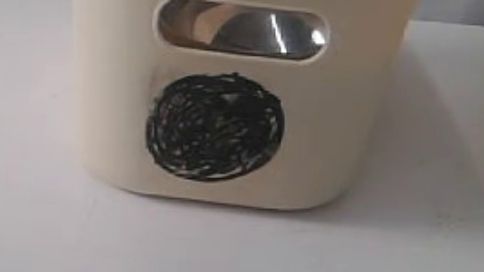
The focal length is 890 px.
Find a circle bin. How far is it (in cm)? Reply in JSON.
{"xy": [189, 122], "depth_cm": 43.7}
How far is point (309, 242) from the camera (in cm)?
45.5
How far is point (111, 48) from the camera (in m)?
0.426
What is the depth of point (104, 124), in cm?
45.5
